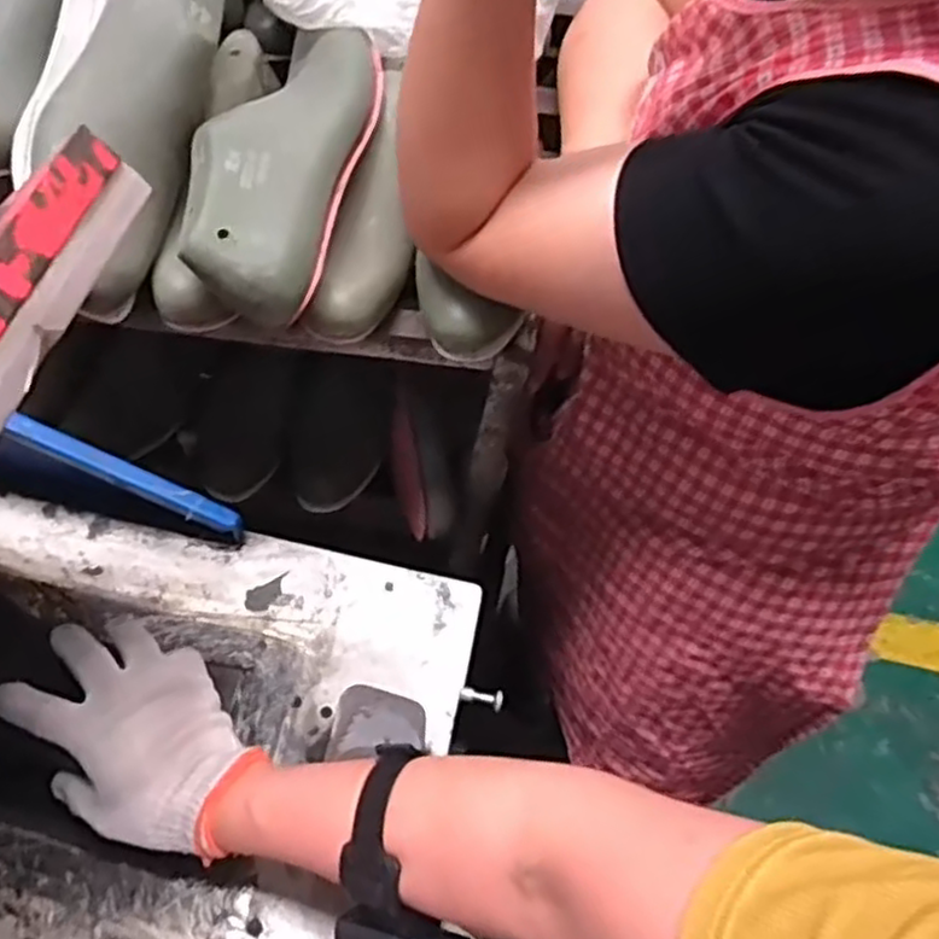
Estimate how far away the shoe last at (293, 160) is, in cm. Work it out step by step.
Edge pixels: (349, 28), (243, 319)
True span ≈ 21.5 cm
Apparent span = √((349 - 243)² + (319 - 28)²) = 310 px
Focal length ≈ 830 px
Depth = focal length × true span / apparent span = 830 × 21.5 / 310 = 57.6 cm
